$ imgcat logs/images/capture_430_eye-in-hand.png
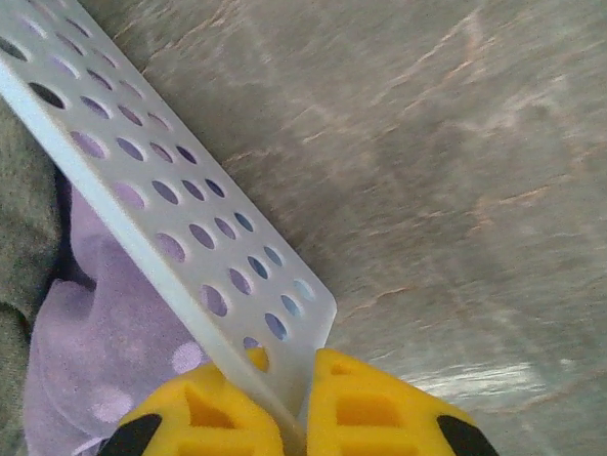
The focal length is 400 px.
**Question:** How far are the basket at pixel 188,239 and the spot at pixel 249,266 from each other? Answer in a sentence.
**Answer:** As the crow flies, the basket at pixel 188,239 to the spot at pixel 249,266 is 0.9 in.

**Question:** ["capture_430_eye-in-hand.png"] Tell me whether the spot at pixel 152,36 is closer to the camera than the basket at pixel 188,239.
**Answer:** no

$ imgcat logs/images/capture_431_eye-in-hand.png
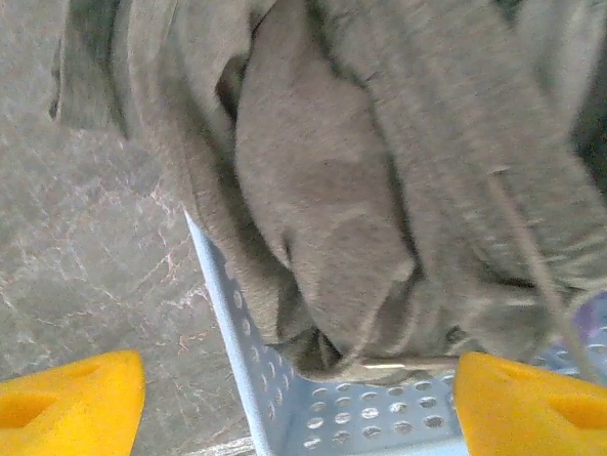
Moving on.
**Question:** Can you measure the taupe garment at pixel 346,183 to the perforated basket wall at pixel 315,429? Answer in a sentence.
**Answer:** A string stretched from the taupe garment at pixel 346,183 to the perforated basket wall at pixel 315,429 would measure 5.1 in.

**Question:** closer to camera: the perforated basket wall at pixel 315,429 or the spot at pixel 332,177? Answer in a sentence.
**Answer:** Measured from the camera, the closer of the perforated basket wall at pixel 315,429 and the spot at pixel 332,177 is the spot at pixel 332,177.

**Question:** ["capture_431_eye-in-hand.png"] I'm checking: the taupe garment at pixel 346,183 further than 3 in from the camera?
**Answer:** yes

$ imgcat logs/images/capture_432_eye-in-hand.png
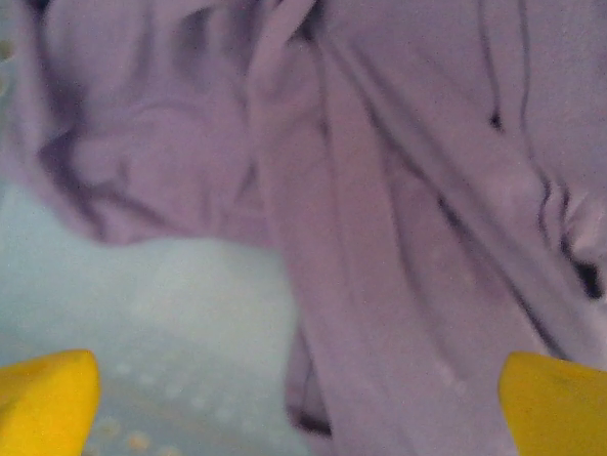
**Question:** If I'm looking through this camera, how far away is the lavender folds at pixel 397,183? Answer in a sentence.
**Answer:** In this image, the depth of the lavender folds at pixel 397,183 is roughly 4.9 in.

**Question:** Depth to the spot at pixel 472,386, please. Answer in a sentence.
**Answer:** Seen from the camera, the spot at pixel 472,386 lies at a depth of 5.3 in.

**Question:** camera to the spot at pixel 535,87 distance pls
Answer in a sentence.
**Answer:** Measured from the camera, the spot at pixel 535,87 is 4.6 in away.

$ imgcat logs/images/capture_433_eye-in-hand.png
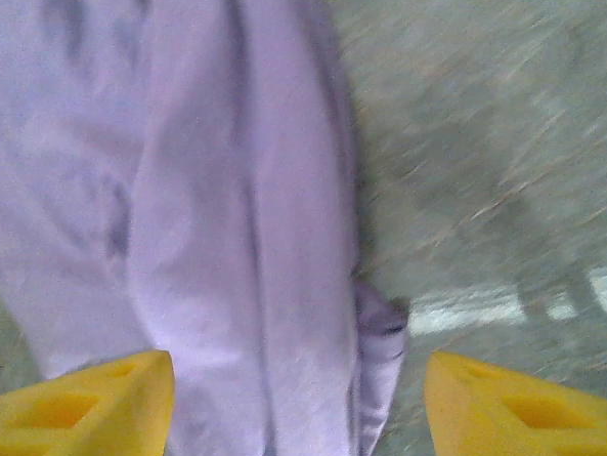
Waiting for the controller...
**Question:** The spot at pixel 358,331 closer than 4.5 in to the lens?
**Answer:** no

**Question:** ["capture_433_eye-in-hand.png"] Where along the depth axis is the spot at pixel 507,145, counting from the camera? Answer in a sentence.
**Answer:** Measured from the camera, the spot at pixel 507,145 is 6.4 in away.

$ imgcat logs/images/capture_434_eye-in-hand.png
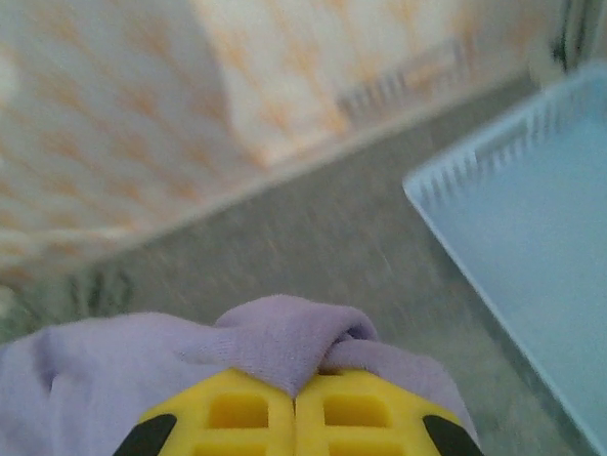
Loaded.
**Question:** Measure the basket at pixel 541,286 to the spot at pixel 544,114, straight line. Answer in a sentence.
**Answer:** The distance of the basket at pixel 541,286 from the spot at pixel 544,114 is about 7.7 in.

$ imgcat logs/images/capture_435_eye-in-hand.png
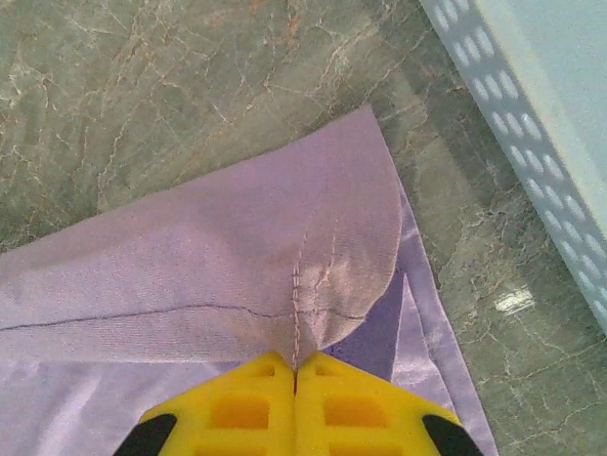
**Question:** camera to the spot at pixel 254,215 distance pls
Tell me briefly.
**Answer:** The spot at pixel 254,215 sits 6.8 in from the camera.

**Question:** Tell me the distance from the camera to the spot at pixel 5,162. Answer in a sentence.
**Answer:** From the viewpoint of this photo, the spot at pixel 5,162 is 8.2 in away.

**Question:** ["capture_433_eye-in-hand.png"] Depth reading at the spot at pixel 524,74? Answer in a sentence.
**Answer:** Along the camera's viewing axis, the spot at pixel 524,74 is 6.1 in out.

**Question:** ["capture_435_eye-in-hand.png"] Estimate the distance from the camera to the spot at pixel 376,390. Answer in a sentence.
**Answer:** From where the picture was taken, the spot at pixel 376,390 is about 2.8 in away.

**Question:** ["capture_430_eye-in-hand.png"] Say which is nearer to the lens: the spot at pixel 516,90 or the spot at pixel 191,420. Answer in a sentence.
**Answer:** The nearer to the camera, of the spot at pixel 516,90 and the spot at pixel 191,420, is the spot at pixel 191,420.

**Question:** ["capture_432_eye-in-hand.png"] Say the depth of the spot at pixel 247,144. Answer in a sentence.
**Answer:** The spot at pixel 247,144 is at a depth of 5.6 in.

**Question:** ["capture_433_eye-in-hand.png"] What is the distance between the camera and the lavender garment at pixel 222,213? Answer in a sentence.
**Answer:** Seen from the camera, the lavender garment at pixel 222,213 lies at a depth of 7.3 in.

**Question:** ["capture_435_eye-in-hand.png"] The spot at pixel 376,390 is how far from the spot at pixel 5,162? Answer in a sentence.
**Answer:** Going straight from the spot at pixel 5,162 to the spot at pixel 376,390 covers 9.0 in.

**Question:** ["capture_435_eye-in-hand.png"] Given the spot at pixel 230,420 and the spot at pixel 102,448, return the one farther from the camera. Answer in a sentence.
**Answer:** Comparing the spot at pixel 102,448 and the spot at pixel 230,420, the more distant object is the spot at pixel 102,448.

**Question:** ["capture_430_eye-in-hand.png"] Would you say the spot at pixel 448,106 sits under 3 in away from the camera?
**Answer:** no

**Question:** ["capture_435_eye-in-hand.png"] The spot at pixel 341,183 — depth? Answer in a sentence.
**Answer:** Relative to the camera, the spot at pixel 341,183 sits at a depth of 6.6 in.

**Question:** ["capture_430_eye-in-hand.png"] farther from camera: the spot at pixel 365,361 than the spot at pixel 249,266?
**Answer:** yes

